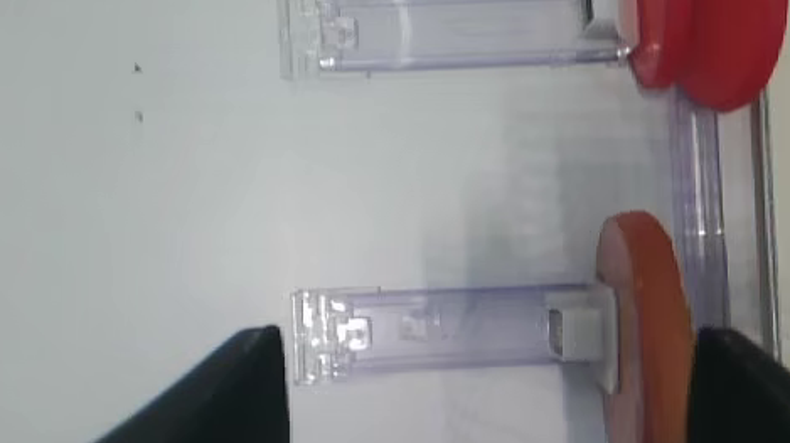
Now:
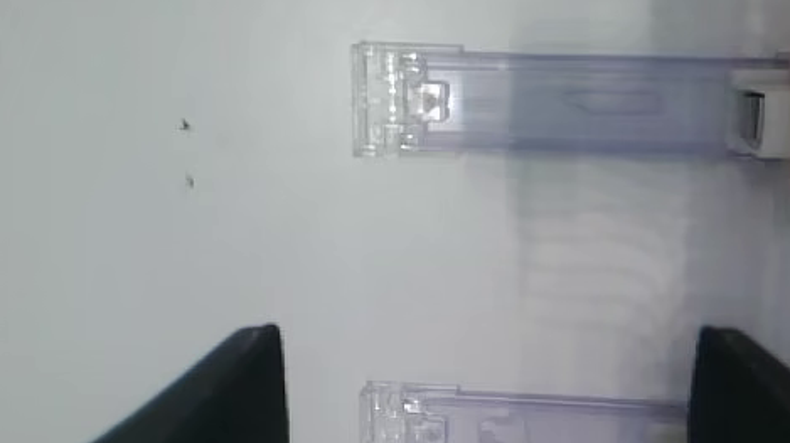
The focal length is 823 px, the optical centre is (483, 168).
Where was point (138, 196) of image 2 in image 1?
[90, 132]
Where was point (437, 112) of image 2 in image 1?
[349, 42]
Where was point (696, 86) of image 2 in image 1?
[548, 9]
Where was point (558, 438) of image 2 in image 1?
[468, 322]
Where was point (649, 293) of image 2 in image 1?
[531, 181]
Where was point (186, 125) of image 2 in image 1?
[136, 70]
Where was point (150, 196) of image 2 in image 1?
[100, 131]
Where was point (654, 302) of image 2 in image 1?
[536, 188]
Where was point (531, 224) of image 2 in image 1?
[430, 131]
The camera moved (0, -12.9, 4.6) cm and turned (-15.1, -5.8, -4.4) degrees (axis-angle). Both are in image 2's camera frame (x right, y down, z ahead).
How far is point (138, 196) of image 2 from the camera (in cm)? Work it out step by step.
Same point in image 1: (90, 132)
Lens distortion: small
With the camera's turn undone = (90, 132) rotated by (15.1, 5.8, 4.4) degrees = (183, -115)
Disparity in y = -115 - 196 = -311 px
Pixels from centre = -115 - 168 = -283 px
Depth = (focal length · move down - pixels from centre · move ahead) / disparity = (823 · (-12.9) - (-283) · 4.6) / (-311) = (-10616.7 - (-1301.8)) / (-311) = -9314.9 / (-311) = 30.0 cm
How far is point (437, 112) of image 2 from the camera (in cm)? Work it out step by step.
Same point in image 1: (349, 42)
Lens distortion: small
With the camera's turn undone = (349, 42) rotated by (15.1, 5.8, 4.4) degrees = (446, -200)
Disparity in y = -200 - 112 = -312 px
Pixels from centre = -200 - 168 = -368 px
Depth = (focal length · move down - pixels from centre · move ahead) / disparity = (823 · (-12.9) - (-368) · 4.6) / (-312) = (-10616.7 - (-1692.8)) / (-312) = -8923.9 / (-312) = 28.6 cm
